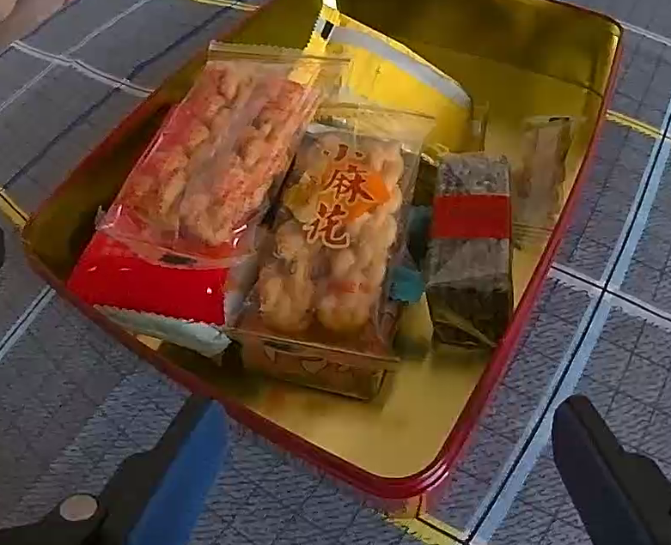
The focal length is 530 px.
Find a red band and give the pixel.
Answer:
(472,216)

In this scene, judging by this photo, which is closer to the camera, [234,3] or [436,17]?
[436,17]

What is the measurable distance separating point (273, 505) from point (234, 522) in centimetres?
1.5

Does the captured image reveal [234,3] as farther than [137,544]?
Yes

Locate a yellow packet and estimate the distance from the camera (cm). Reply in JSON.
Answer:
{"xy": [398, 67], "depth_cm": 21.8}

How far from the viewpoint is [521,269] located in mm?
198

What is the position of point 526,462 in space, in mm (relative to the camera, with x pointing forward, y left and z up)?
(158, -62, -63)

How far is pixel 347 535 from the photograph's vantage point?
154mm

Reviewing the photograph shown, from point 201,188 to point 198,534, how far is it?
114 mm

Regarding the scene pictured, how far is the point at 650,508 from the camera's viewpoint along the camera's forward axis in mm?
67

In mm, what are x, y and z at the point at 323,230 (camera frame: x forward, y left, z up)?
(160, 4, 13)

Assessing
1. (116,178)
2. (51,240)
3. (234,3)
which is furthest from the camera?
(234,3)

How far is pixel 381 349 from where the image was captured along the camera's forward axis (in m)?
0.16

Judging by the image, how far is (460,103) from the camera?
0.23 m

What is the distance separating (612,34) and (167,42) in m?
0.29

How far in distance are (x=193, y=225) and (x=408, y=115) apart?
96 mm

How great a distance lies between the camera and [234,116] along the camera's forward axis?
16.9cm

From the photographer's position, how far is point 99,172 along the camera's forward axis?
20.4cm

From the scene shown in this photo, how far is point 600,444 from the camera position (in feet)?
0.27
